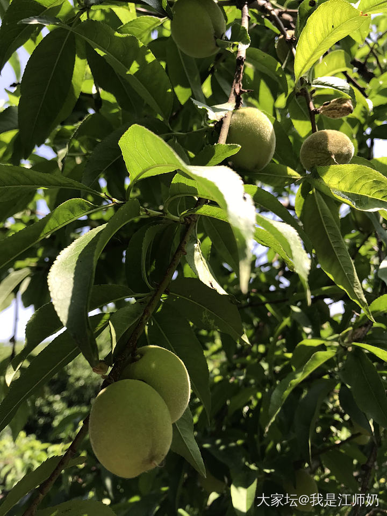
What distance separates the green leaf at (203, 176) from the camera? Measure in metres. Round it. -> 0.31 m.
